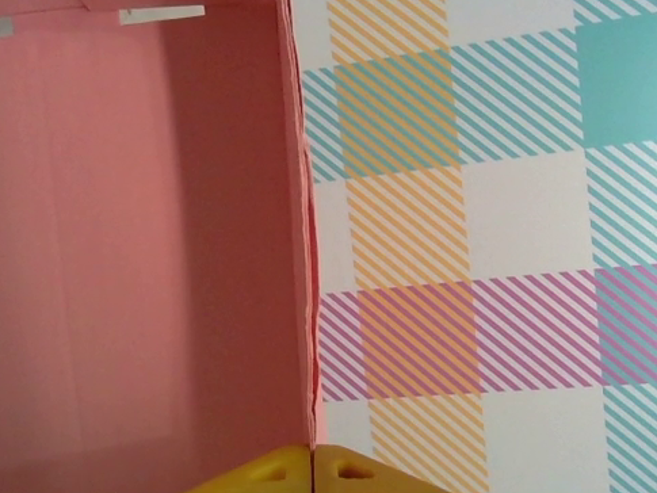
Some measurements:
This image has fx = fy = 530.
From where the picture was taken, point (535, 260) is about 39.9 cm away.
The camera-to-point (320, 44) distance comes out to 41.4 cm.
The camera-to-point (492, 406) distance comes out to 40.5 cm.
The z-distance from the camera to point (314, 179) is 41.7 cm.
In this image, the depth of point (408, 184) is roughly 40.8 cm.
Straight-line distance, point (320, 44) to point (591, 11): 19.3 cm.
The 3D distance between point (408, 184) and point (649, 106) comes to 17.4 cm.
